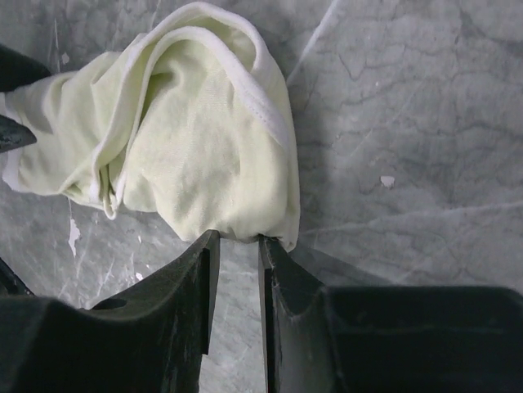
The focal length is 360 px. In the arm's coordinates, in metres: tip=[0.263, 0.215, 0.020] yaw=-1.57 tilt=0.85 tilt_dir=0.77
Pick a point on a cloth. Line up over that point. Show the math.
Cloth: pixel (161, 126)
Spot straight below the gripper: (239, 239)
Error right in the image ≈ -0.039 m
Error up in the image ≈ 0.045 m
Image right, in the arm's axes = (cos(yaw), sin(yaw)) = (cos(-1.57), sin(-1.57)) = (0.001, -1.000)
Image up, in the arm's axes = (-sin(yaw), cos(yaw)) = (1.000, 0.001)
Move = error right · image right + error up · image up = -0.039 · (0.001, -1.000) + 0.045 · (1.000, 0.001) = (0.045, 0.039) m
Goal = tip + move = (0.263, 0.215) + (0.045, 0.039) = (0.308, 0.254) m
Distance to move = √(0.045² + 0.039²) = 0.060 m
Already lined up (within 0.02 m)? 0.060 ≥ 0.02, so no
